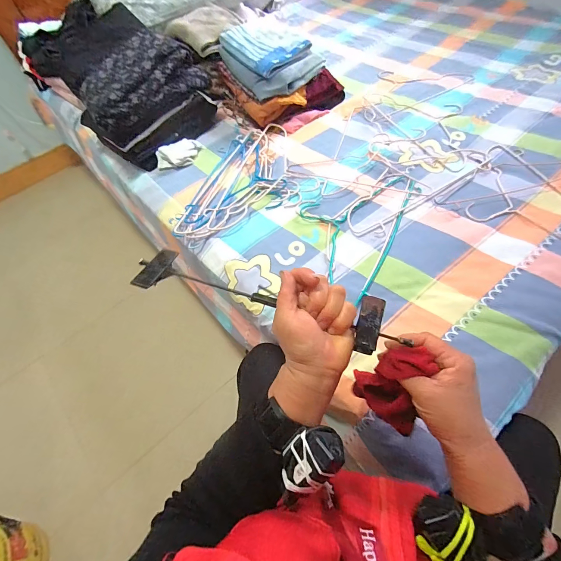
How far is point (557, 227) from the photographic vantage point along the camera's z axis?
0.714m

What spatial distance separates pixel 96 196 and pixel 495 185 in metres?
1.871

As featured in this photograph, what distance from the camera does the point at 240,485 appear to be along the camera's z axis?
0.298 meters

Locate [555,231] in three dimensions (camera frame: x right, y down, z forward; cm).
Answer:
(62.5, -11.2, 71.0)

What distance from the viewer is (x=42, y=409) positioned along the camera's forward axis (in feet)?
3.607

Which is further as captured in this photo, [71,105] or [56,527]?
[71,105]

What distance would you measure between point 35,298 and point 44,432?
0.700 metres

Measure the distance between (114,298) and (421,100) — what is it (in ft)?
5.237

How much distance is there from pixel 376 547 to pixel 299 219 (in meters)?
0.674

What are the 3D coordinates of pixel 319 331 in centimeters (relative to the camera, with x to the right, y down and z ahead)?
(3.8, 4.9, 30.4)

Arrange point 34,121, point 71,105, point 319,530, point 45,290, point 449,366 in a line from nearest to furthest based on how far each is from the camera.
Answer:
point 319,530 → point 449,366 → point 71,105 → point 45,290 → point 34,121

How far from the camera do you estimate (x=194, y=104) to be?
3.291 ft

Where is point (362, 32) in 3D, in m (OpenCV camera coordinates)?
(0.375, -1.136, 1.427)

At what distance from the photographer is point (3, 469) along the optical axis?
1.004 metres

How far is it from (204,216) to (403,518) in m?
0.728

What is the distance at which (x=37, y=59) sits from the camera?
48.06 inches

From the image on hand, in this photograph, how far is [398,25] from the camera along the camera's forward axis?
1.436m

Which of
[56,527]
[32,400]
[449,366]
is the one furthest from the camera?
[32,400]

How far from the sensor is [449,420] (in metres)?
0.289

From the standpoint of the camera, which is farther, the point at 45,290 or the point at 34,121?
the point at 34,121

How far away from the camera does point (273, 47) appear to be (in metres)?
0.959

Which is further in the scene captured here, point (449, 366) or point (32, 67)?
point (32, 67)

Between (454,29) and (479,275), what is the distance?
4.588ft
